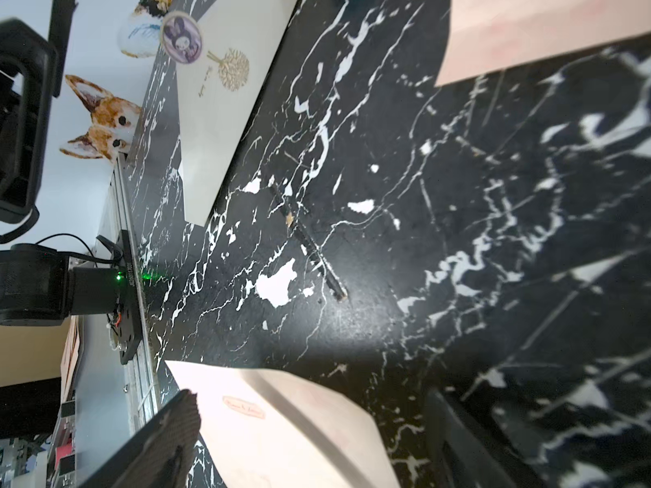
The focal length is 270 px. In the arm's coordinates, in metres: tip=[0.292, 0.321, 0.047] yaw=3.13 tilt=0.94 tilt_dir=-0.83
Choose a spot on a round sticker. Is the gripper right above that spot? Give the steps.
Round sticker: at (182, 38)
Where the gripper would land: (369, 379)
Error right in the image ~ -0.096 m
Error up in the image ~ 0.186 m
Image right, in the arm's axes = (cos(yaw), sin(yaw)) = (cos(3.13), sin(3.13)) = (-1.000, 0.012)
Image up, in the arm's axes = (-sin(yaw), cos(yaw)) = (-0.012, -1.000)
Move = error right * image right + error up * image up = -0.096 * (-1.000, 0.012) + 0.186 * (-0.012, -1.000) = (0.094, -0.187) m
Goal = tip + move = (0.292, 0.321) + (0.094, -0.187) = (0.386, 0.134) m
Distance to move = sqrt(0.094**2 + (-0.187)**2) = 0.209 m
Lined up (within 0.02 m)? 0.209 >= 0.02, so no
